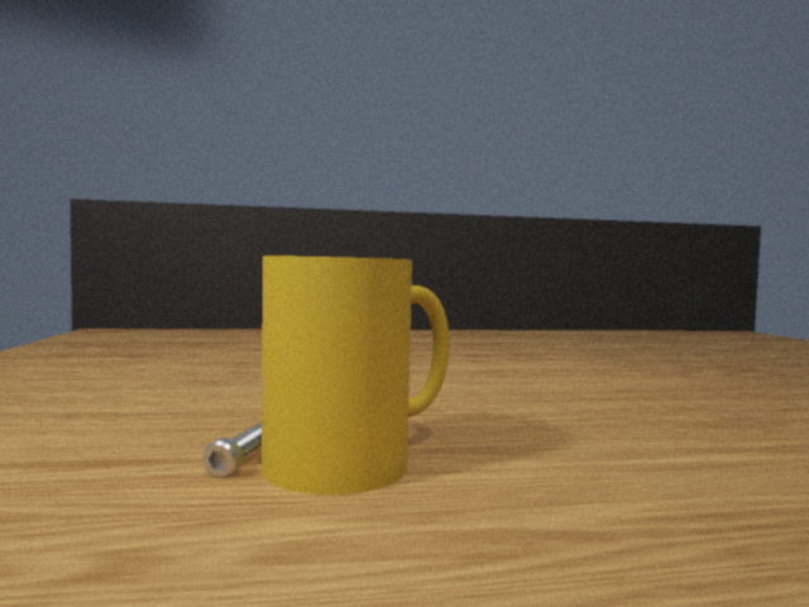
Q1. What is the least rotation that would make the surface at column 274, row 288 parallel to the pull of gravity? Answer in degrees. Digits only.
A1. 0

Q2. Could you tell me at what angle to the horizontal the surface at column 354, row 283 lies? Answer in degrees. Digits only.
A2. 90

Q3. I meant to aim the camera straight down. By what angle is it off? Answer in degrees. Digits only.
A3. 86

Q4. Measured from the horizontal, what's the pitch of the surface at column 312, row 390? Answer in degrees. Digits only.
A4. 90

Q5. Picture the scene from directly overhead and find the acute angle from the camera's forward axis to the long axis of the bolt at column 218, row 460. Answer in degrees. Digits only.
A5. 11

